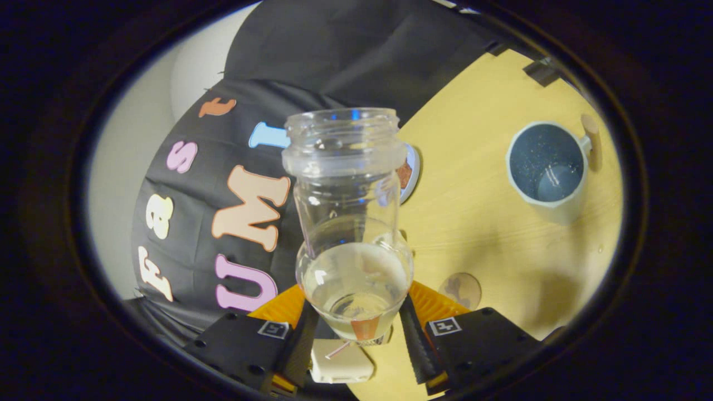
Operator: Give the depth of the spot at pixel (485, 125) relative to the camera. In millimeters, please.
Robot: The spot at pixel (485, 125) sits about 262 mm away.
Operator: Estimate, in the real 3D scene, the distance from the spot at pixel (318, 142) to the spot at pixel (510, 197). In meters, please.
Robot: About 0.264 m apart.
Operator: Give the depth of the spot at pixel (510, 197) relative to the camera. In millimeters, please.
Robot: Somewhere near 193 mm.
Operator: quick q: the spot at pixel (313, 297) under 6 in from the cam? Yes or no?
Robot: yes
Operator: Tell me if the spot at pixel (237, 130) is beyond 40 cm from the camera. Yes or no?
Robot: yes
